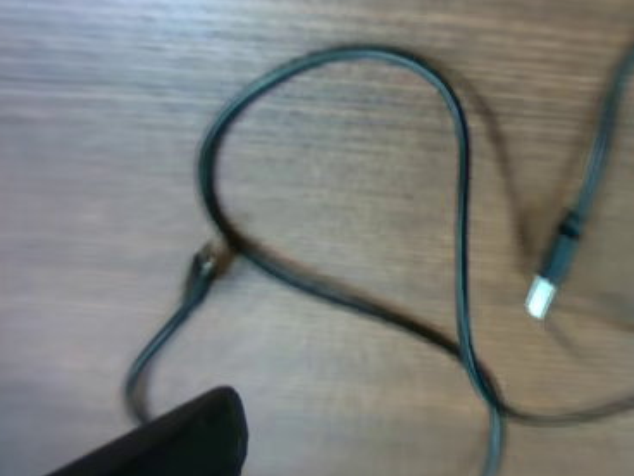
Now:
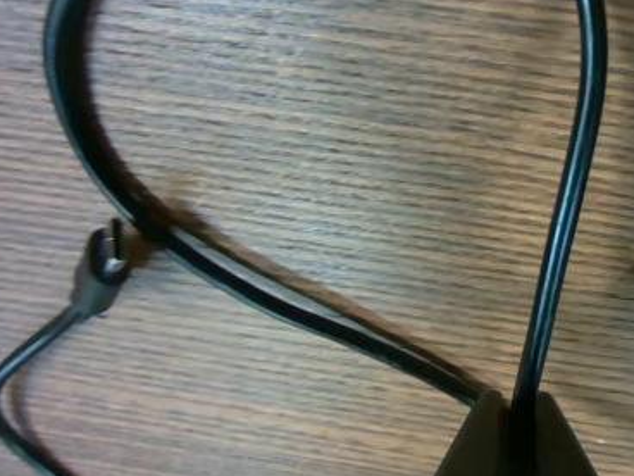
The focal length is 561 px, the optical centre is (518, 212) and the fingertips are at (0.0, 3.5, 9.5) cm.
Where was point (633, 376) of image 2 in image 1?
[517, 333]
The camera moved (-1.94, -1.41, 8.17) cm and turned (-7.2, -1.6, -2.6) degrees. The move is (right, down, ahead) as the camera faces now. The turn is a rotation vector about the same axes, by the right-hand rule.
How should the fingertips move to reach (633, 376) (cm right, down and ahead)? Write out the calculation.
Match in image 1: (517, 333)
Lens distortion: small
With the camera's turn undone = (517, 333) rotated by (7.2, 1.6, 2.6) degrees = (529, 261)
Parallax in y = 261 − 376 = -115 px
Pixels from centre = 261 − 212 = 49 px
Depth = (focal length × move down − pixels from centre × move ahead) ÷ parallax = (561 × (-1.41) − 49 × 8.17) ÷ (-115) = (-791.01 − 400.33) ÷ (-115) = -1191.34 ÷ (-115) = 10.4 cm
Right of the camera = (x − centre x) × depth ÷ focal length = (633 − 518) × 10.4 ÷ 561 = 2.1 cm
Down from the camera = (y − centre y) × depth ÷ focal length = (376 − 212) × 10.4 ÷ 561 = 3.0 cm
Offset = (right, down, depth) − fingertips = (2.1, 3.0, 10.4) − (0.0, 3.5, 9.5) = (2.1, -0.5, 0.9) cm
Between the fingers? maybe
